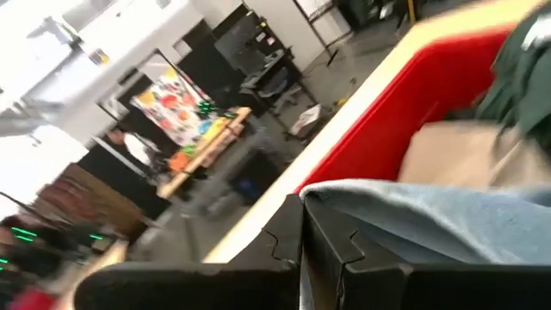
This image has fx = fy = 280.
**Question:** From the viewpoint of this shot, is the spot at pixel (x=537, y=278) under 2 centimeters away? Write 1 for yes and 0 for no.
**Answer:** 0

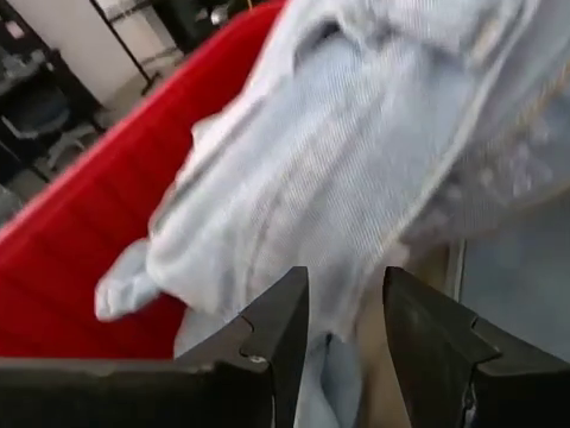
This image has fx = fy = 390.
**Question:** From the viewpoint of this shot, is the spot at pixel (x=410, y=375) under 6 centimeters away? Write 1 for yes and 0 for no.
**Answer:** 0

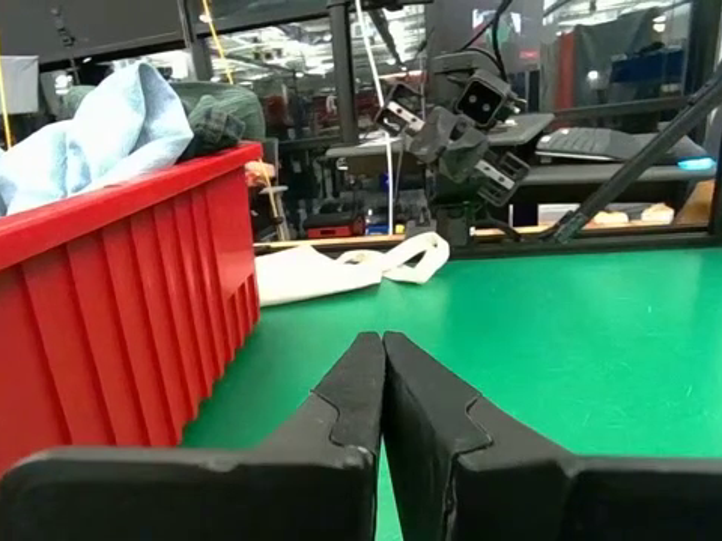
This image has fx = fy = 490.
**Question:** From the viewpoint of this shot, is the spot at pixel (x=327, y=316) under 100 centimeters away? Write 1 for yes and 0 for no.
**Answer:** 1

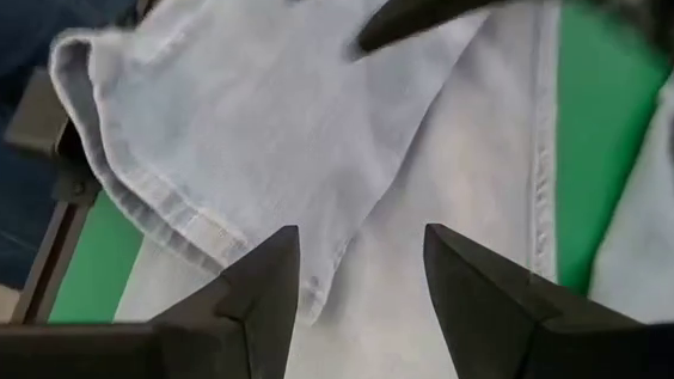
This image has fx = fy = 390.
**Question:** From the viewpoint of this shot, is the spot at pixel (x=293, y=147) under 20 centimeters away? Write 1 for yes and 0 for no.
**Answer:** 0

